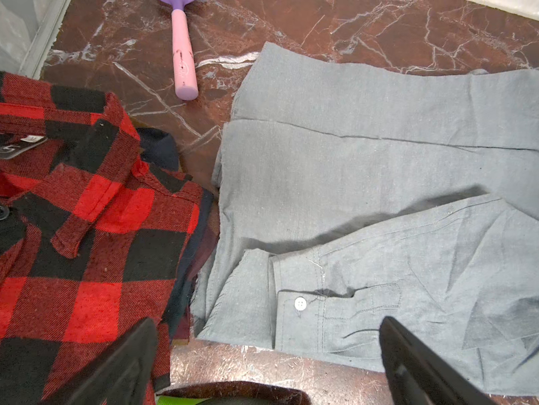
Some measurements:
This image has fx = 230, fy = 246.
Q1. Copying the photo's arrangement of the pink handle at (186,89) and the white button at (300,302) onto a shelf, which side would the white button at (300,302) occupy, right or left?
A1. Right

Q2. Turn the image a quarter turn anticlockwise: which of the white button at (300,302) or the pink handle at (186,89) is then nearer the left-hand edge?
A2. The pink handle

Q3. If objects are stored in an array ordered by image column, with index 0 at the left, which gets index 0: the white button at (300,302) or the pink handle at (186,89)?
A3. The pink handle

